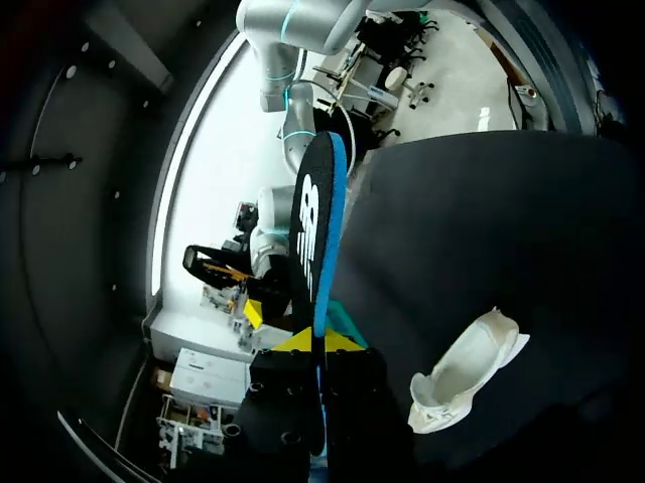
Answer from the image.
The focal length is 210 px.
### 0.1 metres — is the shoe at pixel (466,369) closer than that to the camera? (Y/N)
N.

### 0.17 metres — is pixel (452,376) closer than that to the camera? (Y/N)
N.

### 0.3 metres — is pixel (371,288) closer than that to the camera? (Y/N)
N.

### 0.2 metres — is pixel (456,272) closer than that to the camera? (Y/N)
N.

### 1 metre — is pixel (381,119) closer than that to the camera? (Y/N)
N.

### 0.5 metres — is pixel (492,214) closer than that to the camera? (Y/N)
Y.

